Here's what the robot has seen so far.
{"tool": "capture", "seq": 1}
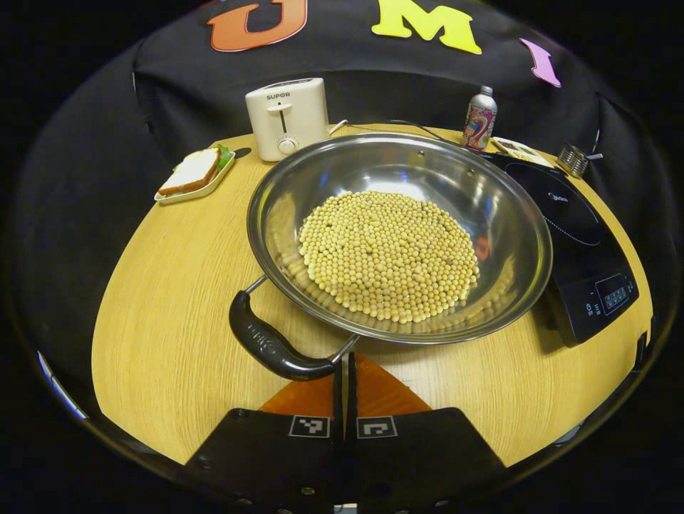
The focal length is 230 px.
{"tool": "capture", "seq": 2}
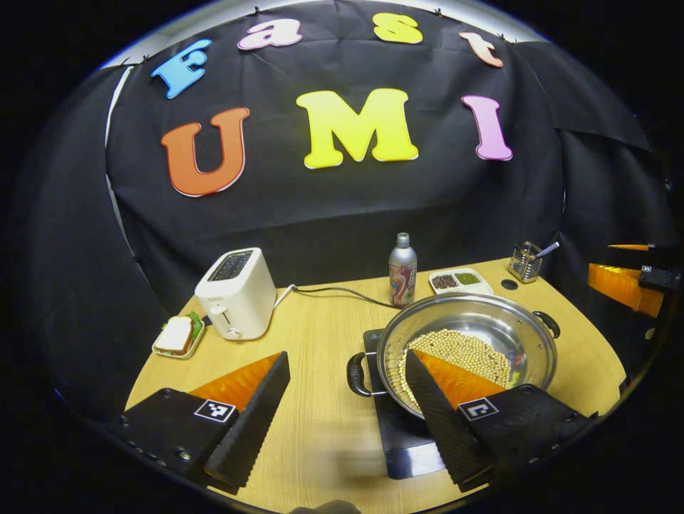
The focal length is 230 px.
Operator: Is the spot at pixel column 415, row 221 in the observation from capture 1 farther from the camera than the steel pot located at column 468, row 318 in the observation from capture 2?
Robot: No
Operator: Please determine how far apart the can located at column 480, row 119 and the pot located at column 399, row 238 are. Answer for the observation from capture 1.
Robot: 37.7 centimetres
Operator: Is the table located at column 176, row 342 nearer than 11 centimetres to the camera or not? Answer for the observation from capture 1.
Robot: No
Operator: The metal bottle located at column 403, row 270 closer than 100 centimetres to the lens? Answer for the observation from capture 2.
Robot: Yes
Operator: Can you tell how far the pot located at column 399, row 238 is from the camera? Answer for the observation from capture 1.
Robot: 21.7 centimetres
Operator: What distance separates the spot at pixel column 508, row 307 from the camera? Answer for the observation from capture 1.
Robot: 12.1 centimetres
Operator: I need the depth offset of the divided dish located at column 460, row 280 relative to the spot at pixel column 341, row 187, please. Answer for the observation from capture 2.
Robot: -10.3 centimetres
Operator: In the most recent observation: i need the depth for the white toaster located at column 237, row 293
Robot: 39.2 centimetres
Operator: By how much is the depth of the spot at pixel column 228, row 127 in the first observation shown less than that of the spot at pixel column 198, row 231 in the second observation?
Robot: 12.5 centimetres
